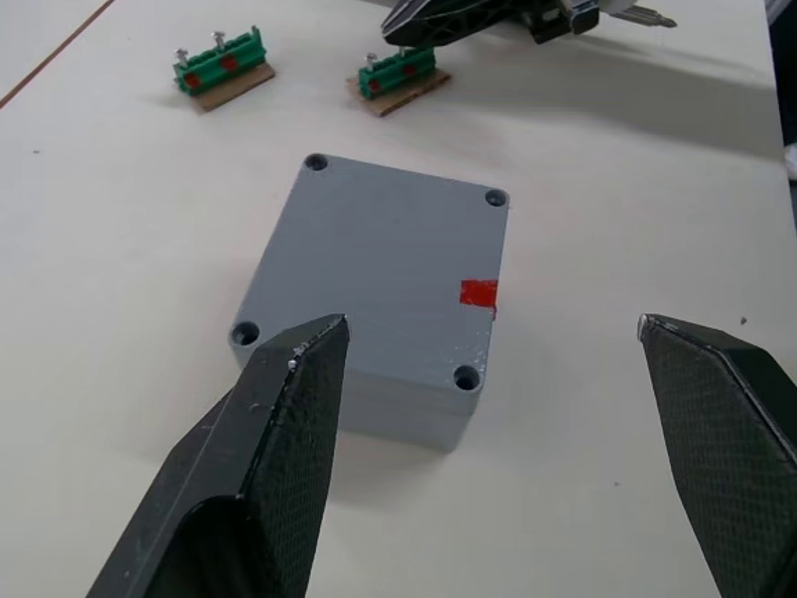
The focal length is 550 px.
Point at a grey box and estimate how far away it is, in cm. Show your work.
Position in the image: (386, 247)
Edge pixels: (255, 276), (491, 323)
Size in the image = √((491 − 255)² + (323 − 276)²) = 241 px
Physical size ≈ 7.0 cm
Distance = focal length × physical size ÷ size in the image = 550 × 7.0 ÷ 241 = 16.0 cm
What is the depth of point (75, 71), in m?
0.28
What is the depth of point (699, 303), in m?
0.24
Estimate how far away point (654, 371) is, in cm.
9.4
